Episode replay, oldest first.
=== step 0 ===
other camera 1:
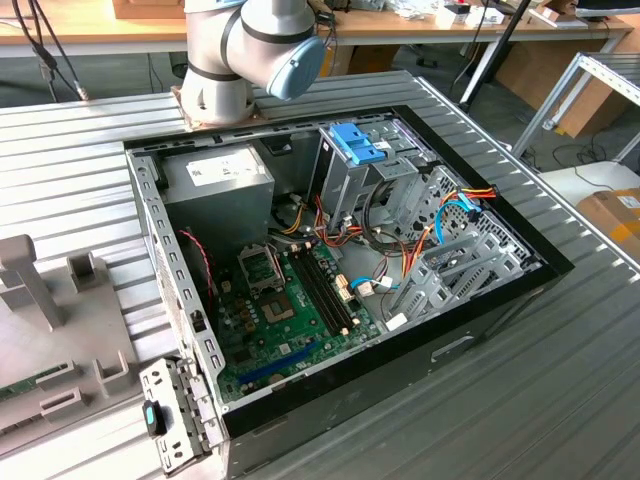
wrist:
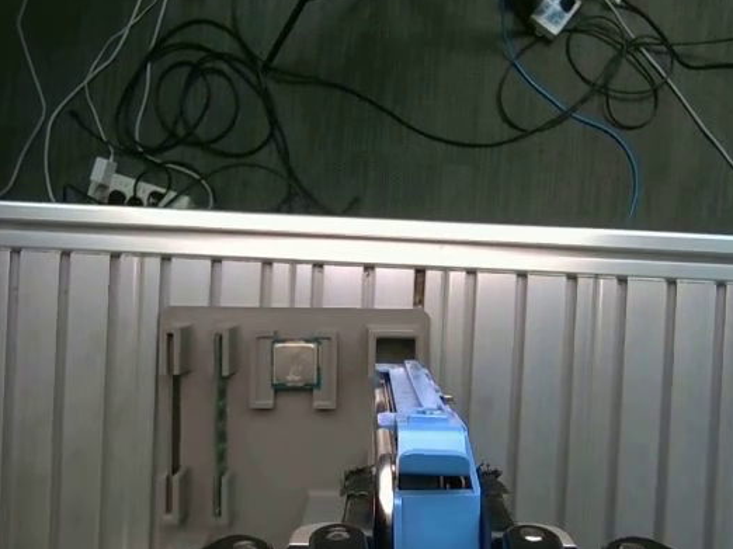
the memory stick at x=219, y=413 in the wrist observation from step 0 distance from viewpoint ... 40.8 cm
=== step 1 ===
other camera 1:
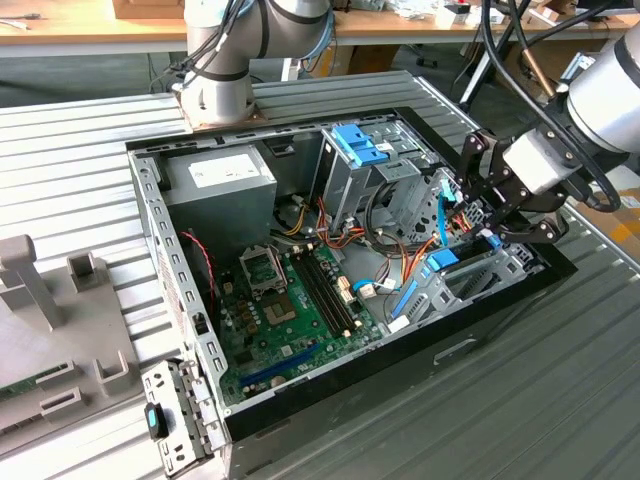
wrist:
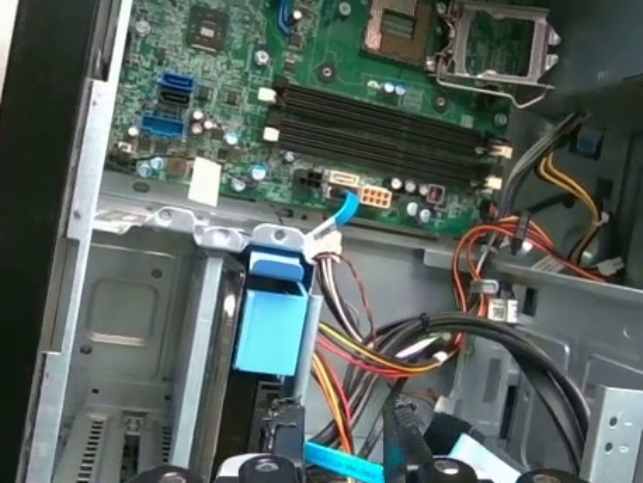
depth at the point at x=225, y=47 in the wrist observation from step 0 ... 129.7 cm
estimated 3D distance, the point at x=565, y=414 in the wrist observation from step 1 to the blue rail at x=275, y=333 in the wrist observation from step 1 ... 15.7 cm
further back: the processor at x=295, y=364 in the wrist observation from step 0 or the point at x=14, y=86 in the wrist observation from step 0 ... the point at x=14, y=86 in the wrist observation from step 0
